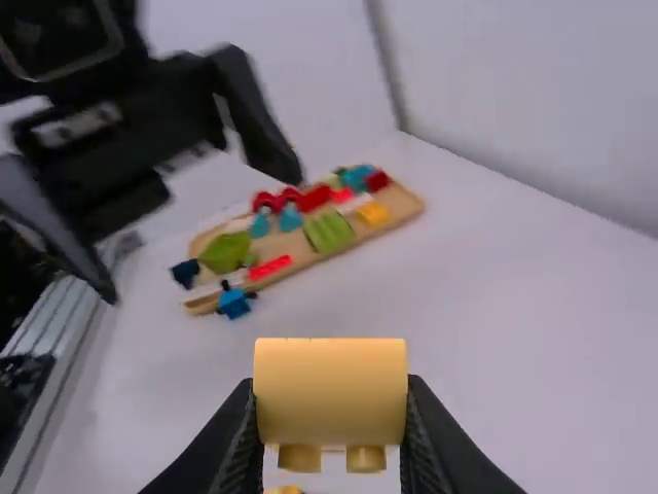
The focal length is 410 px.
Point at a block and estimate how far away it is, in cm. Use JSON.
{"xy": [373, 213], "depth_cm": 59.6}
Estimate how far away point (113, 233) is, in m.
0.222
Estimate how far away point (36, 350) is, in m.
0.572
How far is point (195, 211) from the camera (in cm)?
85.6
